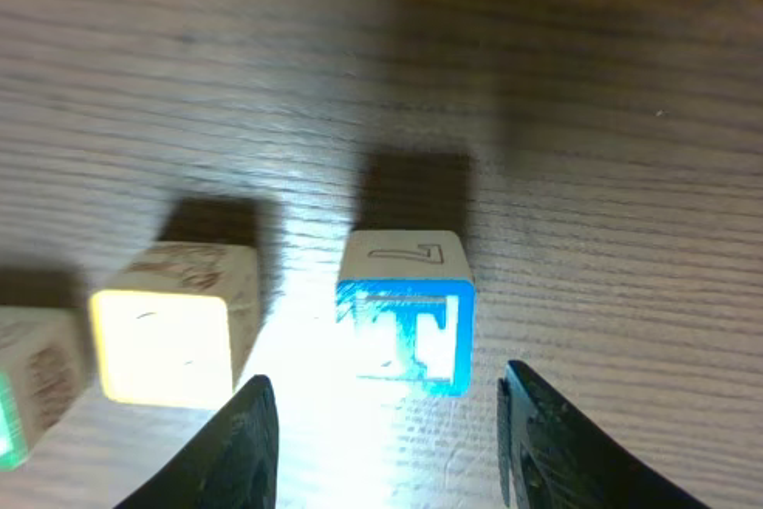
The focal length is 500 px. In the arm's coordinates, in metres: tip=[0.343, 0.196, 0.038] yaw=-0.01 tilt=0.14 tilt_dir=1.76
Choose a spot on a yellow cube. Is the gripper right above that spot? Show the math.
Yellow cube: at (175, 308)
Spot straight below the gripper: (378, 364)
Offset right in the picture ≈ -0.045 m
Offset up in the picture ≈ 0.012 m
Picture right, in the arm's axes = (cos(yaw), sin(yaw)) = (cos(-0.01), sin(-0.01)) = (1.000, -0.010)
Picture up, in the arm's axes = (-sin(yaw), cos(yaw)) = (0.010, 1.000)
Move = offset right × picture right + offset up × picture up = -0.045 × (1.000, -0.010) + 0.012 × (0.010, 1.000) = (-0.045, 0.012) m
New position = tip + move = (0.343, 0.196) + (-0.045, 0.012) = (0.298, 0.208) m
Distance to move = √((-0.045)² + 0.012²) = 0.047 m
Lined up (within 0.02 m)? 0.047 ≥ 0.02, so no
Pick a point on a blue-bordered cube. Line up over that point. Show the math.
Blue-bordered cube: at (406, 294)
Spot straight below the gripper: (378, 364)
Offset right in the picture ≈ 0.006 m
Offset up in the picture ≈ 0.017 m
Picture right, in the arm's axes = (cos(yaw), sin(yaw)) = (cos(-0.01), sin(-0.01)) = (1.000, -0.010)
Picture up, in the arm's axes = (-sin(yaw), cos(yaw)) = (0.010, 1.000)
Move = offset right × picture right + offset up × picture up = 0.006 × (1.000, -0.010) + 0.017 × (0.010, 1.000) = (0.006, 0.017) m
New position = tip + move = (0.343, 0.196) + (0.006, 0.017) = (0.349, 0.213) m
Distance to move = √(0.006² + 0.017²) = 0.018 m
Lined up to begin with (within 0.02 m)? 0.018 < 0.02, so yes
